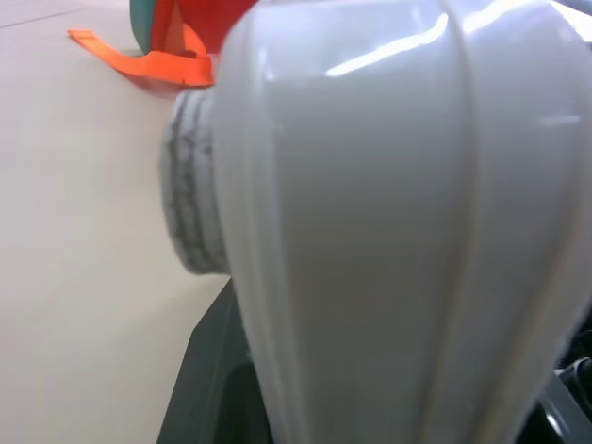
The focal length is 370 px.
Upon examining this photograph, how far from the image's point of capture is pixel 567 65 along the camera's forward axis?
0.050m

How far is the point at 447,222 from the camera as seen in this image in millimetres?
50

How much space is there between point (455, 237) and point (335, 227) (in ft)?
0.055

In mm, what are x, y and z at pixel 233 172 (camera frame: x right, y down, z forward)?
(-9, -7, 53)

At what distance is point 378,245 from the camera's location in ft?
0.166

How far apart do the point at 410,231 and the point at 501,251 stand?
1.3 cm

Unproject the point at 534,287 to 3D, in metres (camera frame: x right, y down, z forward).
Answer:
(0.034, 0.009, 0.053)

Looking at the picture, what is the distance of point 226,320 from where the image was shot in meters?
0.065

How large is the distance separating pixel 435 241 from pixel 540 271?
0.016 meters

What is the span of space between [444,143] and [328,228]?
1.9 centimetres

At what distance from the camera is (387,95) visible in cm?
5.0

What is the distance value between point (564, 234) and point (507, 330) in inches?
0.64

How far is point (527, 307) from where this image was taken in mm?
54

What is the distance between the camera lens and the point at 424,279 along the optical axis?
5.2 centimetres

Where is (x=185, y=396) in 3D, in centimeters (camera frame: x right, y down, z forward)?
(-1.7, 2.7, 5.6)

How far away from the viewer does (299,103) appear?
50 millimetres

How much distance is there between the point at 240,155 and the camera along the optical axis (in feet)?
0.169
